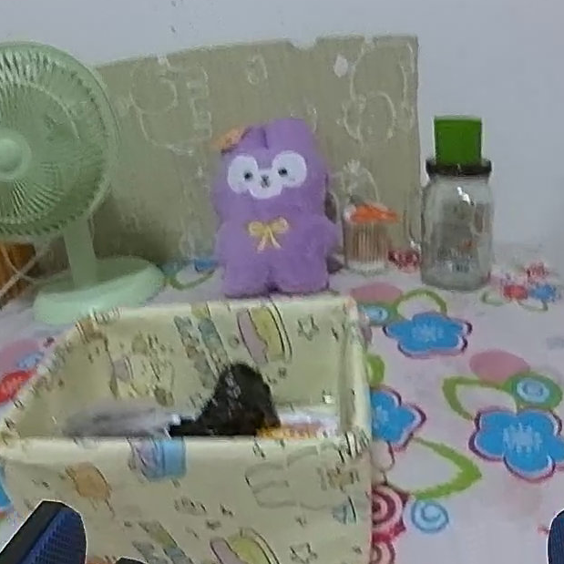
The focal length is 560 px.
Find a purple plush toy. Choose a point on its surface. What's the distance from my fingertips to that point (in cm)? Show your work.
Where the fingertips would meet: pixel (320, 503), depth: about 12.9 cm
Purple plush toy: pixel (276, 235), depth: about 59.6 cm
Ahead = object depth - fingertip depth = 59.6 - 12.9 = 46.7 cm
Right of the fingertips: about -4.3 cm
Down from the fingertips: about -15.8 cm
Total distance = sqrt(ahead^2 + right^2 + down^2) = sqrt(46.7^2 + (-4.3)^2 + (-15.8)^2) = 49.5 cm
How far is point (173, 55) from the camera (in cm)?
62.4
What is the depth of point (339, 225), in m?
0.68
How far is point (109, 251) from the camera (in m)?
0.76
